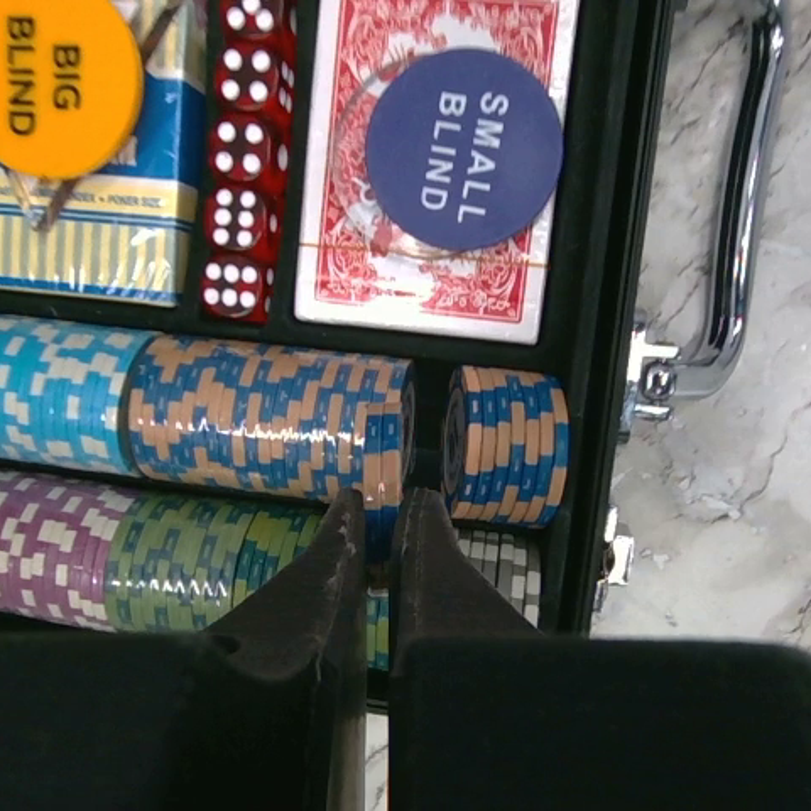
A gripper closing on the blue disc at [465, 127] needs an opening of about 47 mm.
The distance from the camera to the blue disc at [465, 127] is 175 mm.
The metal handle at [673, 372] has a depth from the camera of 183 mm.
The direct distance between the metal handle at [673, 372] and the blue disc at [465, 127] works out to 79 mm.
